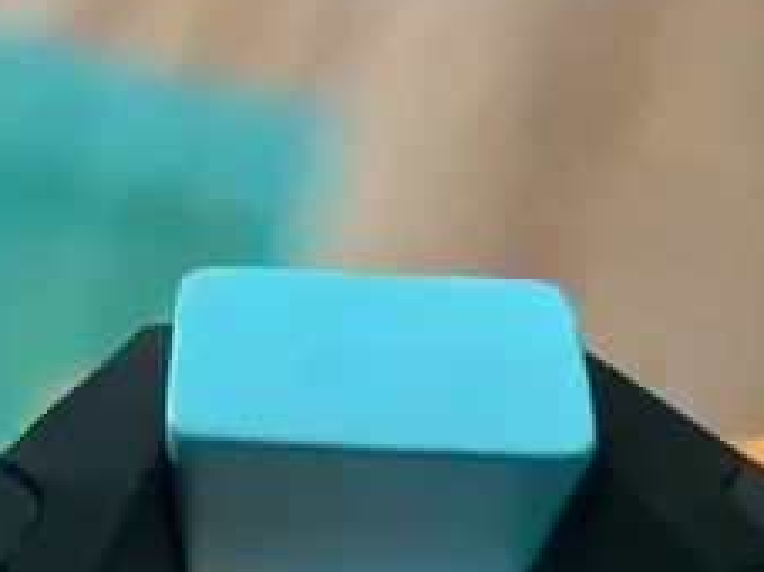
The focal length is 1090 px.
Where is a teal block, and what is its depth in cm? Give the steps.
Position in the image: (382, 408)
Endpoints: (180, 484), (577, 484)
Apparent size = 577 − 180 = 397 px
Physical size ≈ 2.9 cm
Distance from the camera = focal length × physical size ÷ apparent size = 1090 × 2.9 ÷ 397 = 8.0 cm
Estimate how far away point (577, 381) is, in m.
0.077
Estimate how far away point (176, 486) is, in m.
0.079
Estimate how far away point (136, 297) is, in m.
0.371
